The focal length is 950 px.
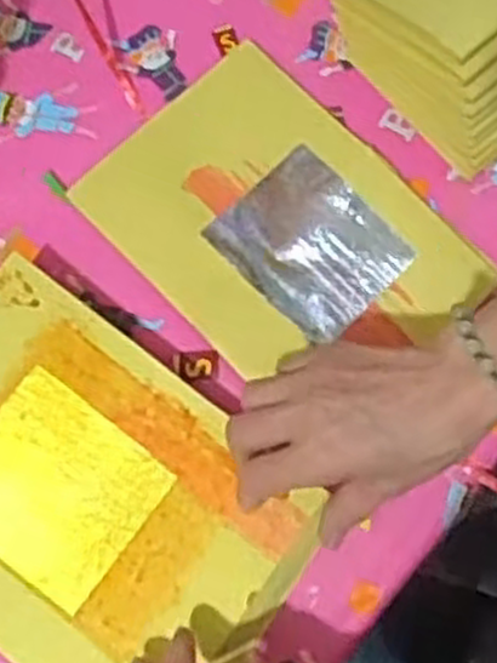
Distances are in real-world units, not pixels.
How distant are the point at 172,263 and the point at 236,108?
110 mm

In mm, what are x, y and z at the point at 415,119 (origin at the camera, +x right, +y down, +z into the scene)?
(109, -138, 603)

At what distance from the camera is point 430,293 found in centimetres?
58.3

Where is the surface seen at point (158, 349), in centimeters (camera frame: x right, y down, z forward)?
(-5.4, 1.0, 58.8)

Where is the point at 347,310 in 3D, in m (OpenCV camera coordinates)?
(0.061, -0.013, 0.583)

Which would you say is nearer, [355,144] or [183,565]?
[183,565]

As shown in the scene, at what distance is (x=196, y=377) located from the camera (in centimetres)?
58.3

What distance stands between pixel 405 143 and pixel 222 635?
1.032 ft

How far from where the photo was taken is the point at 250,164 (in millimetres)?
601

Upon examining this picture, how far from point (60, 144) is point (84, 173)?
28 millimetres

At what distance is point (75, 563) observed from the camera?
1.750 ft

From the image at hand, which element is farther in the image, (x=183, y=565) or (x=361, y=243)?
(x=361, y=243)

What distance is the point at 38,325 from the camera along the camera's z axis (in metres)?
0.556

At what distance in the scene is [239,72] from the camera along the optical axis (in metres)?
0.616

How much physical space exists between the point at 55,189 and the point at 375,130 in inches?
8.23

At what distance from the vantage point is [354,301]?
0.584 metres

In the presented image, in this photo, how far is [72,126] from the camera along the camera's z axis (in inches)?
24.24

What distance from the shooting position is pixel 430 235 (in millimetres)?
586

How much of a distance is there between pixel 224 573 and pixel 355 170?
251 mm

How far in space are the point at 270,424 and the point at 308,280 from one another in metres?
0.135

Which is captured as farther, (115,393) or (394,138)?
(394,138)
